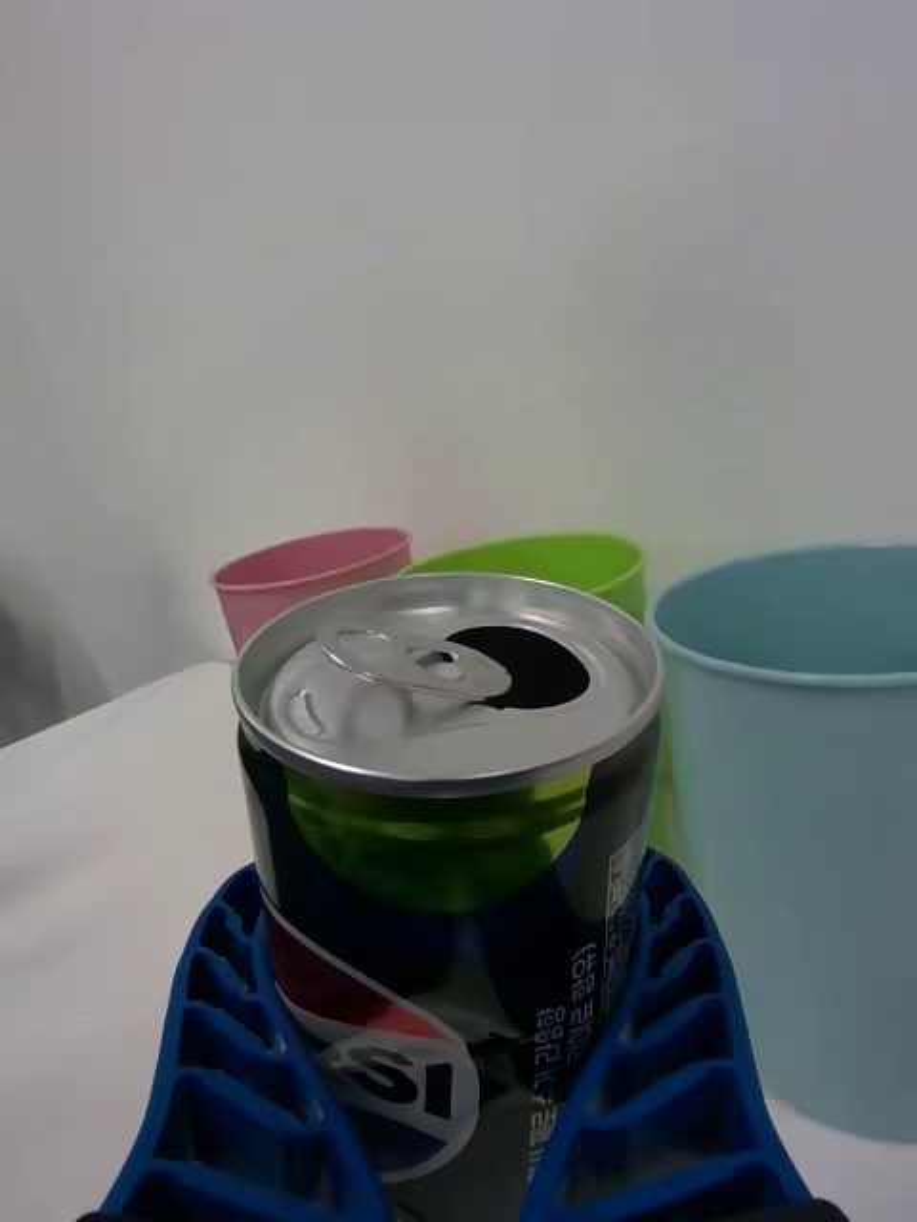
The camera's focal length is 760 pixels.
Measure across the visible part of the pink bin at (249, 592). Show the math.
Physical span ≈ 16.3 cm
Edges: (224, 610), (398, 527)
Apparent span = sqrt((398 - 224)^2 + (610 - 527)^2) = 193 px
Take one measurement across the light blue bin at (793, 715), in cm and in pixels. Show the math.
Physical span ≈ 26.1 cm
Edges: (783, 554), (783, 1098)
Apparent span = 1098 - 554 = 544 px
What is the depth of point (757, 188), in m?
0.415
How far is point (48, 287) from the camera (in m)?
1.015
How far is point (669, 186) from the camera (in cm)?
44.6
